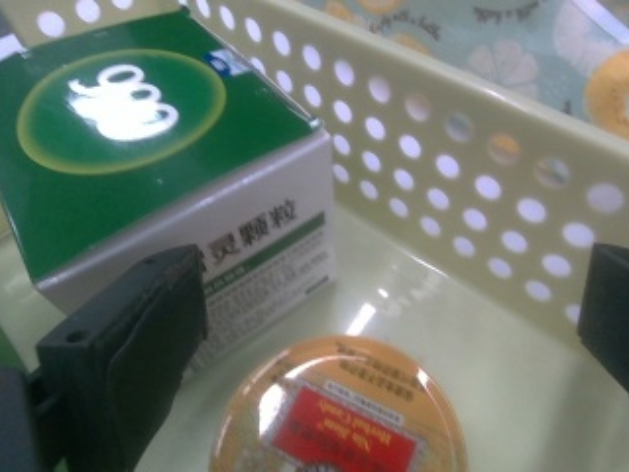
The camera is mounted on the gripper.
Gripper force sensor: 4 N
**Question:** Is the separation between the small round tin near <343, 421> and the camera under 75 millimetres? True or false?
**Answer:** false

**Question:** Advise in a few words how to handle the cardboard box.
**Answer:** Grip its sides gently, without crushing

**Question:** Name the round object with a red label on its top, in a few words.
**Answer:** A tin of herbal candy

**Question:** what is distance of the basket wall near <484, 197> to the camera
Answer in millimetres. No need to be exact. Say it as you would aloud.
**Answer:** one hundred thirty-five millimetres

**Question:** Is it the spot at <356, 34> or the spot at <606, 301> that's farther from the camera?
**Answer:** the spot at <356, 34>

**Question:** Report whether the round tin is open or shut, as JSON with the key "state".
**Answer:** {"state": "shut"}

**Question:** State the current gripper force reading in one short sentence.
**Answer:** The gripper force reading is 4 N.

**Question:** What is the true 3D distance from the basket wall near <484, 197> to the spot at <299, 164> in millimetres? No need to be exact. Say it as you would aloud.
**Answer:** sixty-three millimetres

